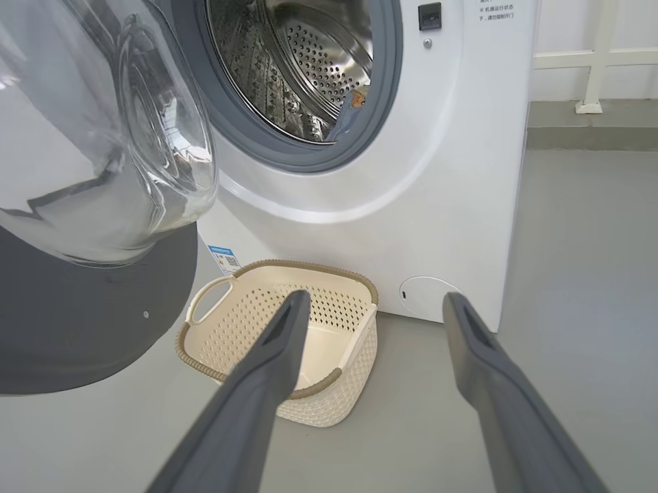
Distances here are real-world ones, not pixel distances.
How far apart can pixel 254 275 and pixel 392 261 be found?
26.1 cm

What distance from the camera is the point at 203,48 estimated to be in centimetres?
46.9

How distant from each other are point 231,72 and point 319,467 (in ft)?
1.812

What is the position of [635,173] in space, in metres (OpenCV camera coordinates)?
(0.700, -0.168, 0.685)

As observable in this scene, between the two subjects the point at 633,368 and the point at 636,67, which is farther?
the point at 636,67

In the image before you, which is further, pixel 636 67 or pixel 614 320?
pixel 636 67

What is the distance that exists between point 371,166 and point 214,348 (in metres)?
0.385

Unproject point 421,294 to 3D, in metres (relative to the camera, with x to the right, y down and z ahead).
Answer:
(0.139, 0.071, 0.492)

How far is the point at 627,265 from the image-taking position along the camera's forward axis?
51.5 cm

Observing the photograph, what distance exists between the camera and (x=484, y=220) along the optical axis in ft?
1.228

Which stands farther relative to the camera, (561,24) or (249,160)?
(561,24)

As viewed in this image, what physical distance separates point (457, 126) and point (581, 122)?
679 millimetres

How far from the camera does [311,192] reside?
0.503 metres

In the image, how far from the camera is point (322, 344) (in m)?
0.576

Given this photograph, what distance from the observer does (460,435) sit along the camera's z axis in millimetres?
393

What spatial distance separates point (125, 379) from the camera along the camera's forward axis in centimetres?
62.9

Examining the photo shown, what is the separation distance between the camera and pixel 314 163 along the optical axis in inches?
18.44
